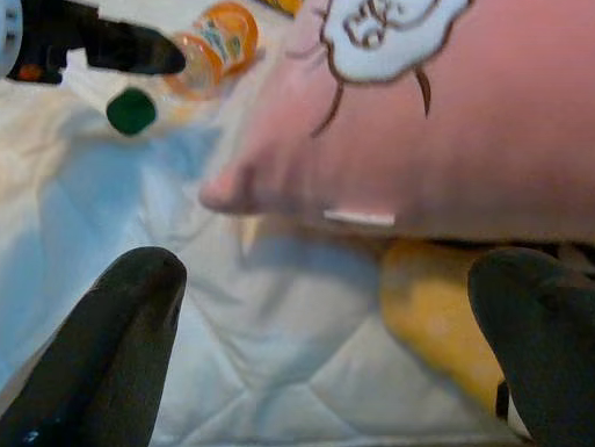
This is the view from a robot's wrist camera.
Checking: how far is the spot at (338, 99) from my camera right now?
about 20.6 cm

closer to camera: the spot at (218, 242) or the spot at (27, 114)?
the spot at (218, 242)

Is the distance from the camera to the spot at (210, 49) greater than the distance to the spot at (27, 74)?
yes

The spot at (98, 302) — depth?
about 7.3 cm

does the spot at (314, 52) sit further than 9.3 cm away from the lens
yes

Calculate the distance from the spot at (218, 242) to the spot at (210, 49).
about 17.7 cm

